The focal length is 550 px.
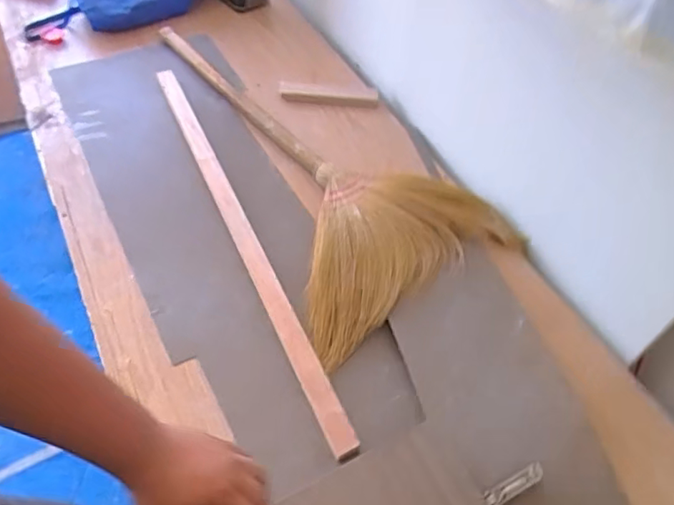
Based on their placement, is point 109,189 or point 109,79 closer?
point 109,189

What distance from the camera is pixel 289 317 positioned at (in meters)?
0.738

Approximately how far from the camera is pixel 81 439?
0.427m

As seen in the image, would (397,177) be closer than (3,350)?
No

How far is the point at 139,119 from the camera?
103.7 cm

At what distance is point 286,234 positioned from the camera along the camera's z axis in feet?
3.212

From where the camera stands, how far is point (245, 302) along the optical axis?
2.504ft

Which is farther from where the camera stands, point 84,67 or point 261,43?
point 261,43

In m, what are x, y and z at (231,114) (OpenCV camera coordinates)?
(-0.193, -0.253, 1.014)

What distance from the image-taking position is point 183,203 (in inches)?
36.37

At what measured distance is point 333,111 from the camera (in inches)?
41.09

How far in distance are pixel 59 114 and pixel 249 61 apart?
1.363ft

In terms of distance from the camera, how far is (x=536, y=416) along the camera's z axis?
64.4cm

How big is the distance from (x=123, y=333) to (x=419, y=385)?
39.0cm

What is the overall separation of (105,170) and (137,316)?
0.366 metres

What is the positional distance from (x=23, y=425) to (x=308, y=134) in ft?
2.283

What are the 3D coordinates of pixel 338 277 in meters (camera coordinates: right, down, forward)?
(0.001, 0.034, 0.761)

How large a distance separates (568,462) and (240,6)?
113.7cm

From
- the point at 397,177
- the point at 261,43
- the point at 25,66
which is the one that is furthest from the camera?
the point at 261,43

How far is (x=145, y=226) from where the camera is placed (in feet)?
3.050

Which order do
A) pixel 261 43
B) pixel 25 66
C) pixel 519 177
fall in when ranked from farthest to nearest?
pixel 519 177 > pixel 261 43 > pixel 25 66

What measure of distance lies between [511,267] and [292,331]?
32.9 cm

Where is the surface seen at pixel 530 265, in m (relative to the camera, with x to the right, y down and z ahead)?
(0.283, 0.019, 0.811)
